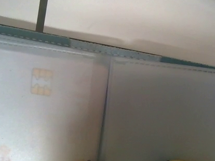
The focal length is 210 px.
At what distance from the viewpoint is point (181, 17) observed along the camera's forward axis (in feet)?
0.291

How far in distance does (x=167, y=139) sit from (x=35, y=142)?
0.059m

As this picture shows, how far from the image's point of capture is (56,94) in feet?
0.298

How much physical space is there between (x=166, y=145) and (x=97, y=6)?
0.069m

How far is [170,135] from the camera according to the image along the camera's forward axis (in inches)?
3.21

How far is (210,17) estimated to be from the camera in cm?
8.6

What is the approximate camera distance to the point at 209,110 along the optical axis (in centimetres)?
7.7

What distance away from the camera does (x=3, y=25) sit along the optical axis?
101mm

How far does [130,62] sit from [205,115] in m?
0.037

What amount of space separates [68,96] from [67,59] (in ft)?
0.052

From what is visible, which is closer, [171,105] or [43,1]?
[171,105]

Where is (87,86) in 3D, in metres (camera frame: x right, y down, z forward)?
(-0.008, 0.003, 0.087)

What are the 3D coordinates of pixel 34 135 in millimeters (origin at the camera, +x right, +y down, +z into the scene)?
(-33, 25, 94)

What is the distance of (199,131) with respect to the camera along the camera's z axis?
0.079 meters

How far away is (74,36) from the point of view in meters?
0.100

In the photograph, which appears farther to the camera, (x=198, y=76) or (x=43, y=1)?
(x=43, y=1)

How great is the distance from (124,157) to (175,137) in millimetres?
23

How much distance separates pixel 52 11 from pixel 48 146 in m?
0.063

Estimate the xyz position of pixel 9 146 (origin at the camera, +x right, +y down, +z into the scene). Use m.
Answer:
(-0.046, 0.031, 0.097)

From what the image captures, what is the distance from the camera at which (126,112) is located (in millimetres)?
84

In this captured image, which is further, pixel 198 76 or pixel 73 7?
pixel 73 7
